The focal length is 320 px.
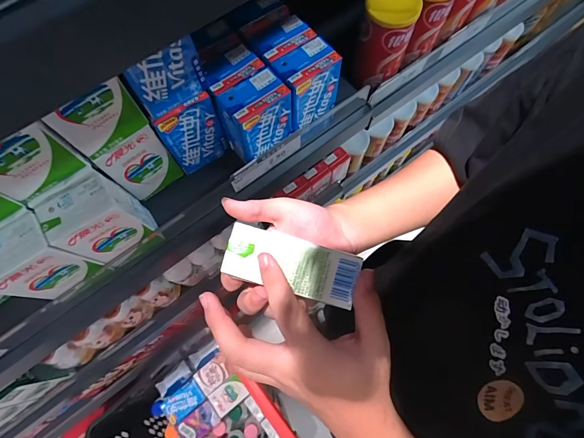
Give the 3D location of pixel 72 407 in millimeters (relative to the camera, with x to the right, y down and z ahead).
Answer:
(-550, 472, 795)

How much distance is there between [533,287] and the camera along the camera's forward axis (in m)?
0.198

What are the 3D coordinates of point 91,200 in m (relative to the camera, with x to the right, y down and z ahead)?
(-0.177, -0.016, 0.281)

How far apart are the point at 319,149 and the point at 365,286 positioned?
24.7 centimetres

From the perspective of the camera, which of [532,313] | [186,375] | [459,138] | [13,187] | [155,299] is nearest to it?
[532,313]

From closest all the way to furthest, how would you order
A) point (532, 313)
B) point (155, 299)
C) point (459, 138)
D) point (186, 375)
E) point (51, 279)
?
point (532, 313) → point (51, 279) → point (459, 138) → point (155, 299) → point (186, 375)

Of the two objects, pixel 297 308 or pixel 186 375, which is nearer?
pixel 297 308

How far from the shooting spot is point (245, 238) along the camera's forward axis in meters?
0.247

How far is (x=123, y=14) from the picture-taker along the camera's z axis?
14.5 cm

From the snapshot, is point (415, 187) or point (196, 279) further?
point (196, 279)

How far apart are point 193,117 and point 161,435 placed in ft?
3.835

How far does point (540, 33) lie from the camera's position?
86.7 cm

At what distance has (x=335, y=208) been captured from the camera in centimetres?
33.2

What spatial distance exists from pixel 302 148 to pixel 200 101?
5.75 inches

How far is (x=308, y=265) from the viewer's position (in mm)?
247

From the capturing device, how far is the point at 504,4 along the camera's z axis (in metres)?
0.490

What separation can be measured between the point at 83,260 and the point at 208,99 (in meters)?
0.204

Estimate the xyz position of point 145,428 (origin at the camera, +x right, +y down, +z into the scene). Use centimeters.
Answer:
(-48.7, 69.6, 105.7)

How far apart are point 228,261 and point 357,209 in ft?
0.506

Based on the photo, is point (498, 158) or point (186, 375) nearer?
point (498, 158)

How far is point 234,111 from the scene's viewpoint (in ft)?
1.023

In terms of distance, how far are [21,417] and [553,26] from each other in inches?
60.45

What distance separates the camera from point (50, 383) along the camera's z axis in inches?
21.20
